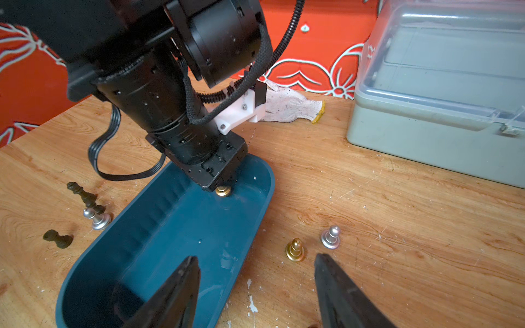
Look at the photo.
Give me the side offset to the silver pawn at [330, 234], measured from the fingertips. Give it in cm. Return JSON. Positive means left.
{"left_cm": -9.3}
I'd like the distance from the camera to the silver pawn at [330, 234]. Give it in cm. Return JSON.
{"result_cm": 23.5}
